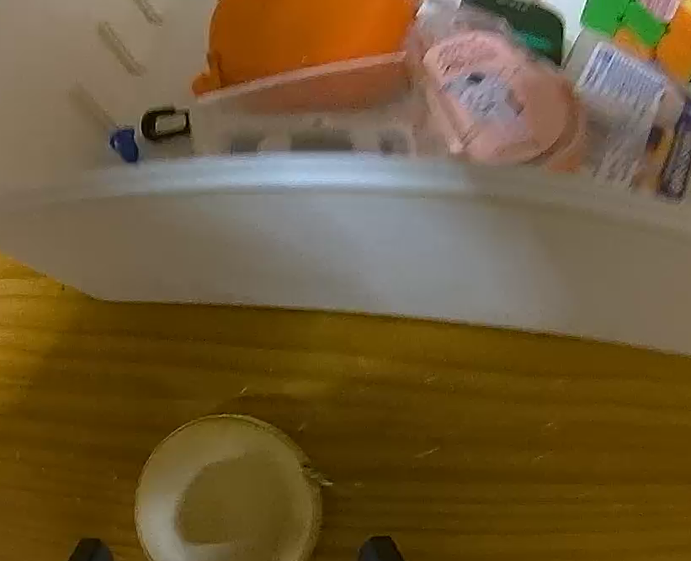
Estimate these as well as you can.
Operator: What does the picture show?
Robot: A white plastic bin holding assorted colourful items sits on a wooden surface, with a round cream-coloured object in front of it.
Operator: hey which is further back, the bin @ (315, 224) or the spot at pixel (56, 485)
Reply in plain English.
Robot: The spot at pixel (56, 485), I'd say.
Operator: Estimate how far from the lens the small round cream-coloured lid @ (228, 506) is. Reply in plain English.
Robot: About 12.0cm from the camera.
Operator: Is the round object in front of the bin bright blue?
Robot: No, it's cream-coloured.
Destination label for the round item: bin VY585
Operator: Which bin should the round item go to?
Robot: Bin VY585
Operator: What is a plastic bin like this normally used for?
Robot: It is used for storing and keeping items together.
